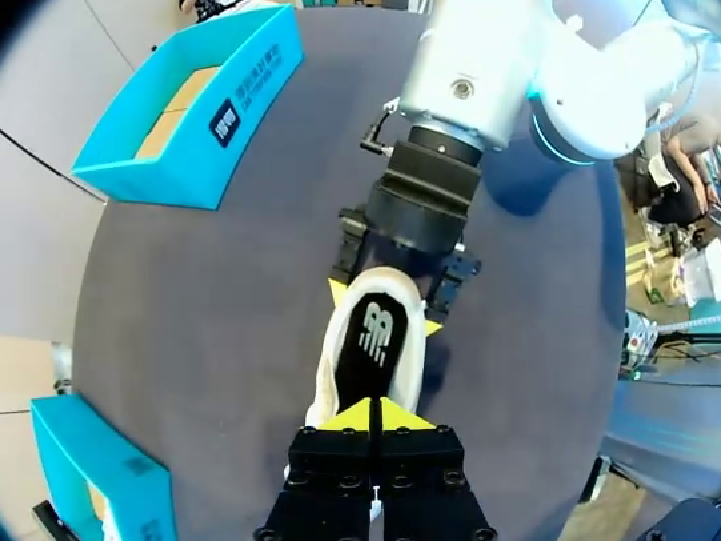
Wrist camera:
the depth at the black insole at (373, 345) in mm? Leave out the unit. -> 274
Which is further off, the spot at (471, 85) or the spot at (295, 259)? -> spot at (295, 259)
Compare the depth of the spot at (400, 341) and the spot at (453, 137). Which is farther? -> spot at (400, 341)
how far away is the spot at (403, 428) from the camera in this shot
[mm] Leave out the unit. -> 84
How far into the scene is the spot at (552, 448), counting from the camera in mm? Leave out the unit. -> 260
